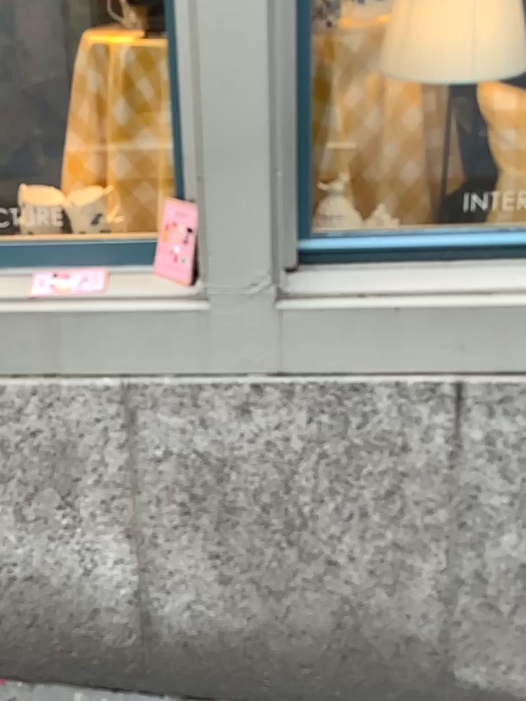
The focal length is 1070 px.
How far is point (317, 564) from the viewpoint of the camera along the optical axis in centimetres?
215

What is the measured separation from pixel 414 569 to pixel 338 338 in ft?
1.66

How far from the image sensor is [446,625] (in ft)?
7.19

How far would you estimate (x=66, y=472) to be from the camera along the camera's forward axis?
211cm

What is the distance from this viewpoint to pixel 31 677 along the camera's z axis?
2262 mm

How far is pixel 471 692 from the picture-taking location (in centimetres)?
224

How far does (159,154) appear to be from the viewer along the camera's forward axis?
2.20 m

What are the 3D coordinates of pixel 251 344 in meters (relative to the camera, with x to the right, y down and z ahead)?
(-0.02, -0.01, 2.00)

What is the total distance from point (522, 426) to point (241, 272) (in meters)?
0.60

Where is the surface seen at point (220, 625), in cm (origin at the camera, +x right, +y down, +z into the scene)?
(-9, 57, 221)

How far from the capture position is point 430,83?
2.06 metres

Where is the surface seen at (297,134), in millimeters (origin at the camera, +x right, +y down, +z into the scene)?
(60, -382, 1916)

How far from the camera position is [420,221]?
224cm

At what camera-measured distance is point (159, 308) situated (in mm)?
1997

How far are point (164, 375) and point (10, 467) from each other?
38 cm
